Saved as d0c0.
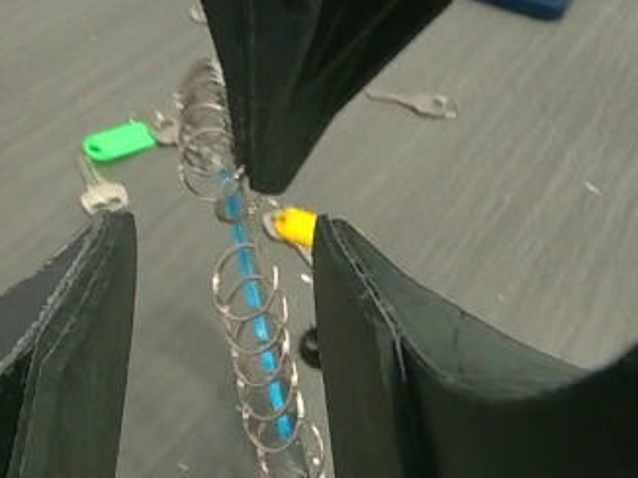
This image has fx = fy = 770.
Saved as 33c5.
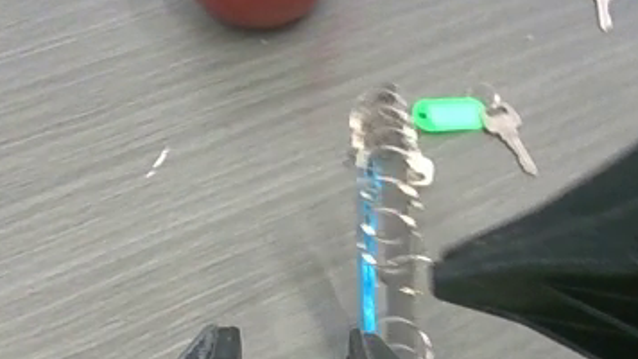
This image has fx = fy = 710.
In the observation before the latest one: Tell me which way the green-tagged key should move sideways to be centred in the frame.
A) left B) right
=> B
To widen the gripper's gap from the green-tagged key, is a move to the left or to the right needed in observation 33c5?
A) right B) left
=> B
